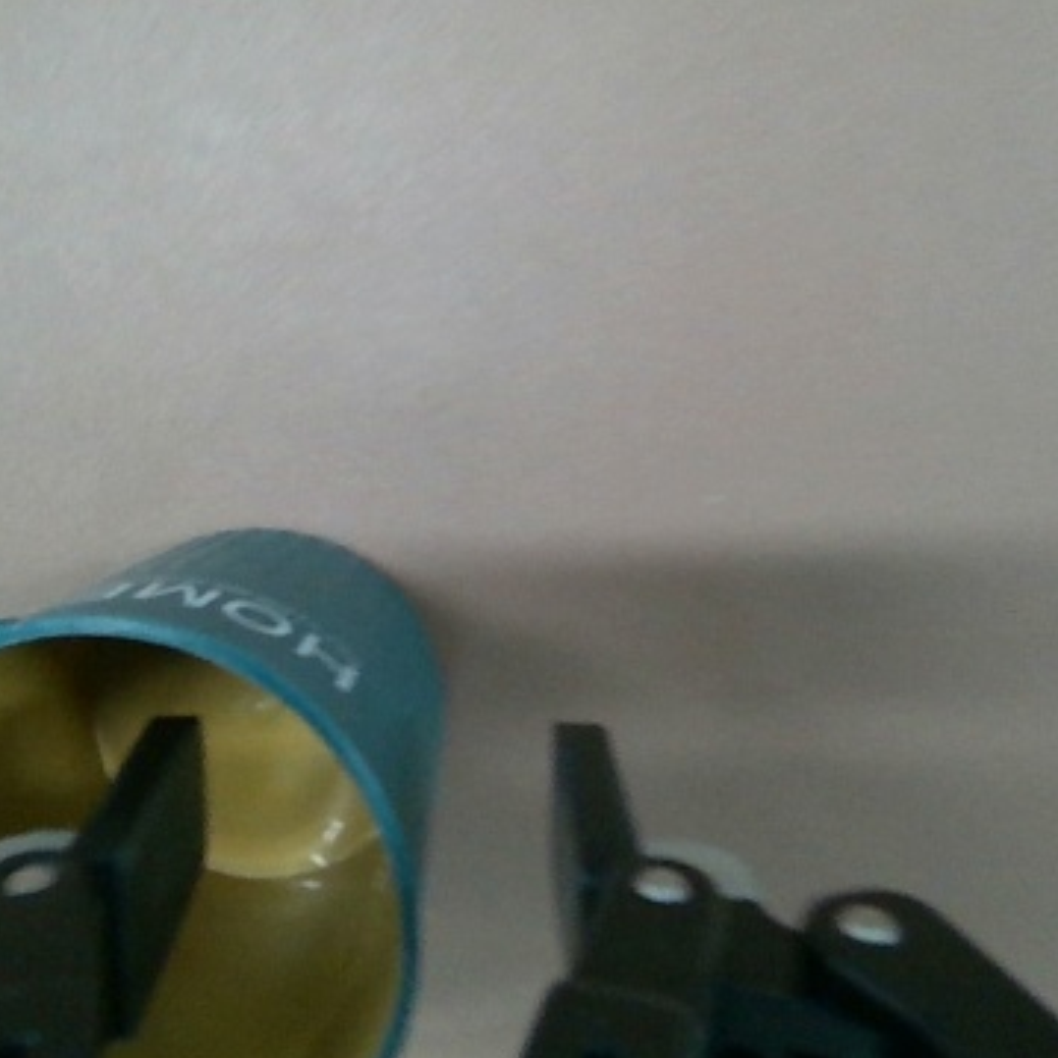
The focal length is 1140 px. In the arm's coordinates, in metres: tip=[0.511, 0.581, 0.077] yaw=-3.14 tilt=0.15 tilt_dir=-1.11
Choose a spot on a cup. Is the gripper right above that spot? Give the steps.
Cup: at (257, 611)
Going straight down, the gripper lands at: (383, 782)
Error right in the picture ~ -0.020 m
Error up in the picture ~ 0.023 m
Picture right, in the arm's axes = (cos(yaw), sin(yaw)) = (cos(-3.14), sin(-3.14)) = (-1.000, -0.002)
Picture up, in the arm's axes = (-sin(yaw), cos(yaw)) = (0.002, -1.000)
Move = error right * picture right + error up * picture up = -0.020 * (-1.000, -0.002) + 0.023 * (0.002, -1.000) = (0.020, -0.023) m
Goal = tip + move = (0.511, 0.581) + (0.020, -0.023) = (0.531, 0.558) m
Distance to move = sqrt(0.020**2 + (-0.023)**2) = 0.030 m
Lined up (within 0.02 m)? 0.030 >= 0.02, so no
